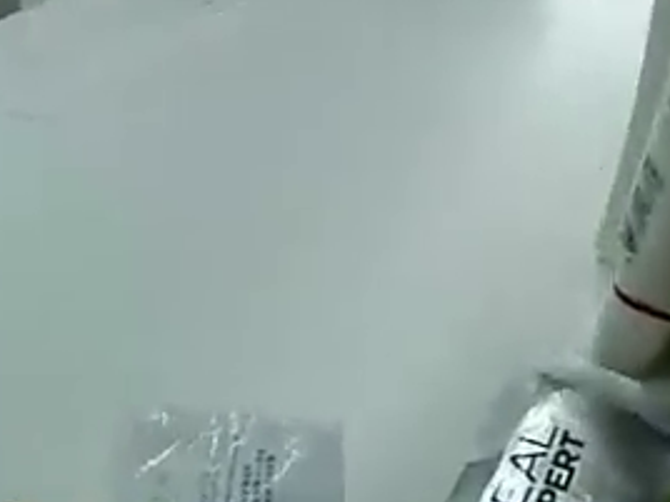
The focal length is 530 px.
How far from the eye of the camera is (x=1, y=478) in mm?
133

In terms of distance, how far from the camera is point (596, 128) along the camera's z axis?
0.276 meters

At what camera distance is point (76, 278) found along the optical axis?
0.665 ft

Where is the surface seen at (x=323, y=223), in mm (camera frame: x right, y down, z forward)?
(-5, -11, 218)

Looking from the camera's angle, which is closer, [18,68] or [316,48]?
[316,48]

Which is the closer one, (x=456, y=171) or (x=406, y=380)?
(x=406, y=380)

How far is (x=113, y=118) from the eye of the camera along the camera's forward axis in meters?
0.319

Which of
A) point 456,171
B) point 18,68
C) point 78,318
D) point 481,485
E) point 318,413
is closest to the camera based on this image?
point 481,485

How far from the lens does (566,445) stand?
13.3cm

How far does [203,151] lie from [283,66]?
0.400 ft

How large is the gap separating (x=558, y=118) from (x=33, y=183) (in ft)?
1.005

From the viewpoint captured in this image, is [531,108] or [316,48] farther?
[316,48]

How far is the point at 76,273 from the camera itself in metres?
0.205

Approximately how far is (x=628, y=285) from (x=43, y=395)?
0.190 meters

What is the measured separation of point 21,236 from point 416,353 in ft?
0.647

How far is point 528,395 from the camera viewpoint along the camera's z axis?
148 mm

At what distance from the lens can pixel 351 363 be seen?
164 mm

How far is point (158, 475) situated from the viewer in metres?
0.136

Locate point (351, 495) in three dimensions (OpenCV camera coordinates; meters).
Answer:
(0.004, 0.065, 0.129)

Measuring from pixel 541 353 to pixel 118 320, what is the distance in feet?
0.490

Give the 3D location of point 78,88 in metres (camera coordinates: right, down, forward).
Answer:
(-0.203, -0.132, 0.373)

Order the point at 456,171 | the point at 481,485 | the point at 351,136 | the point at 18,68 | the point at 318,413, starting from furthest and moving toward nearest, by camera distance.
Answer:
1. the point at 18,68
2. the point at 351,136
3. the point at 456,171
4. the point at 318,413
5. the point at 481,485

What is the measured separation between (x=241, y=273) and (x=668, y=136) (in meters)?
0.152
